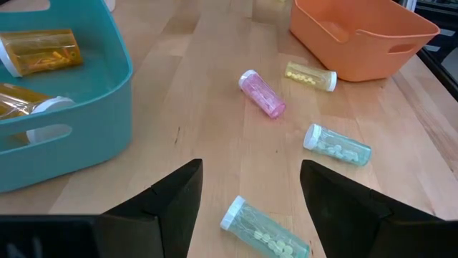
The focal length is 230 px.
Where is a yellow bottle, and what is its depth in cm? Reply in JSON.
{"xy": [41, 50], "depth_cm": 24.9}
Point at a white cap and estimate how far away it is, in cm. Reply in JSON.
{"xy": [237, 203], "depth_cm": 17.9}
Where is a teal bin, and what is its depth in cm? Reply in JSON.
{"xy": [94, 82], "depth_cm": 27.3}
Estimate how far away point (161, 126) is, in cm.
24.9
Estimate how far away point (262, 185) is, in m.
0.220
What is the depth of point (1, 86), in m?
0.213
